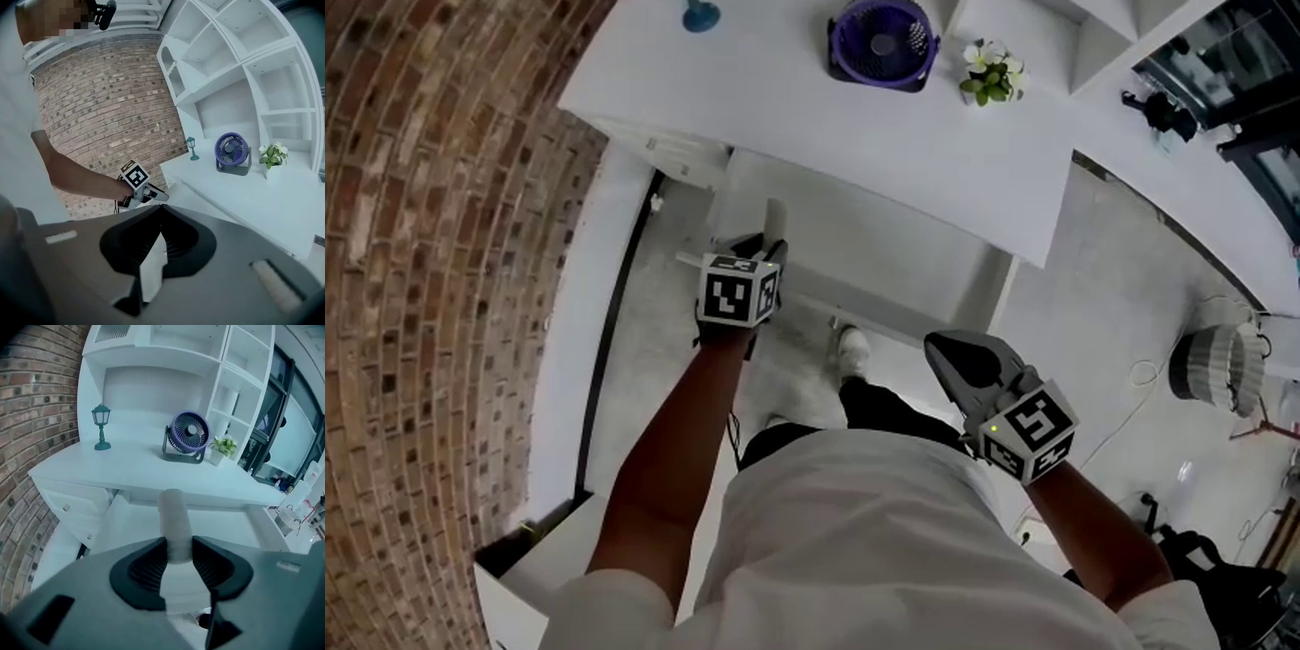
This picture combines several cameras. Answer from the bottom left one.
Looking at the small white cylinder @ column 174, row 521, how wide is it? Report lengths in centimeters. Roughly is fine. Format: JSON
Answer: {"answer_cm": 3}
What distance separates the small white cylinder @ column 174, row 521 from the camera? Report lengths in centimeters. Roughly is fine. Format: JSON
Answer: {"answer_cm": 10}
